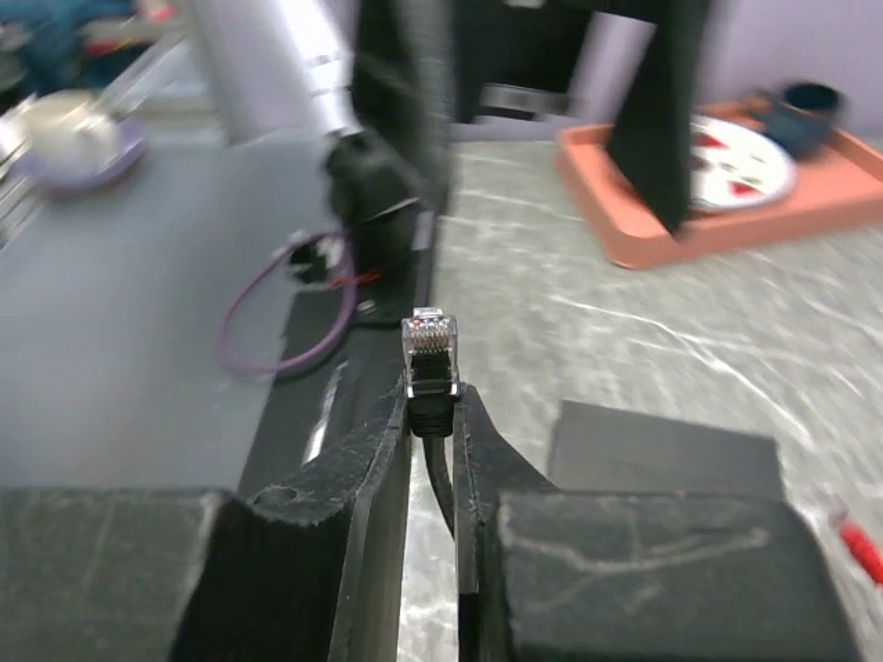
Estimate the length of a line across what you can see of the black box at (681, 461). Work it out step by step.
Real span ≈ 16.1 cm
Endpoints: (550, 442), (781, 477)
Apparent span = sqrt((781 - 550)^2 + (477 - 442)^2) = 234 px
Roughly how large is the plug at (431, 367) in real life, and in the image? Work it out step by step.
Real span ≈ 3.2 cm
Endpoints: (428, 307), (435, 437)
Apparent span = sqrt((435 - 428)^2 + (437 - 307)^2) = 130 px
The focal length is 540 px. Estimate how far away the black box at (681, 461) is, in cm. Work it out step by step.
Depth = focal length * real span / apparent span = 540 * 16.1 / 234 = 37.2 cm
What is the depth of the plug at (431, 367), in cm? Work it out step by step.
Depth = focal length * real span / apparent span = 540 * 3.2 / 130 = 13.3 cm
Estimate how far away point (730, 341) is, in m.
0.489
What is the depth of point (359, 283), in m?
0.551
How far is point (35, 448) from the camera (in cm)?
44.8
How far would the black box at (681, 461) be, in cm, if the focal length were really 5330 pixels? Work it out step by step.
Depth = focal length * real span / apparent span = 5330 * 16.1 / 234 = 366.7 cm
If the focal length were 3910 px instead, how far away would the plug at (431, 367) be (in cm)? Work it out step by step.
Depth = focal length * real span / apparent span = 3910 * 3.2 / 130 = 96.2 cm
